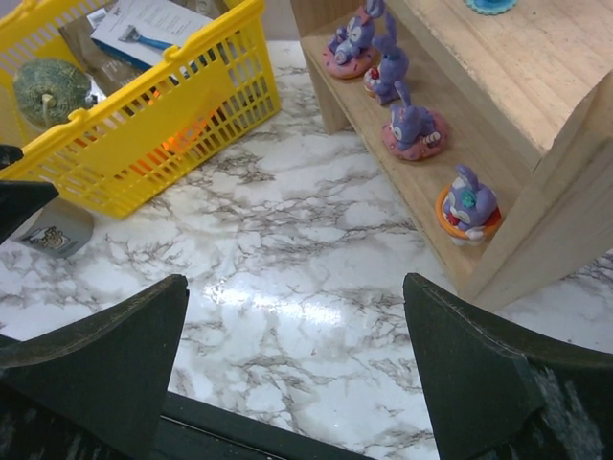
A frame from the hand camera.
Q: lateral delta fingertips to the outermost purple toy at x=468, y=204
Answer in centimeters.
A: 12.5 cm right
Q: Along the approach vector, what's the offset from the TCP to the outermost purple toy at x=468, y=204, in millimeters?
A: 112 mm
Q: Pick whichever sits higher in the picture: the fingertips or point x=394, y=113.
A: point x=394, y=113
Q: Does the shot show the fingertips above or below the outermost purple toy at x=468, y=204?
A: below
